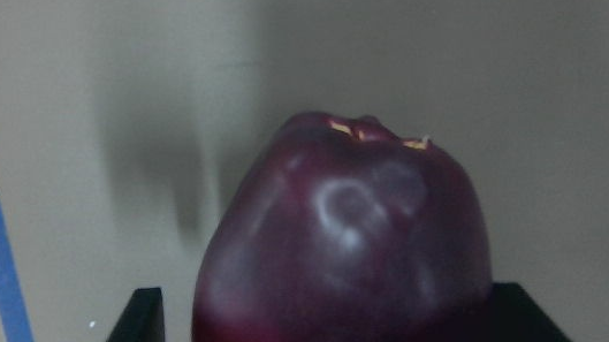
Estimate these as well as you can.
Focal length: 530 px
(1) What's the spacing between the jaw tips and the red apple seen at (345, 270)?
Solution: 3.0cm.
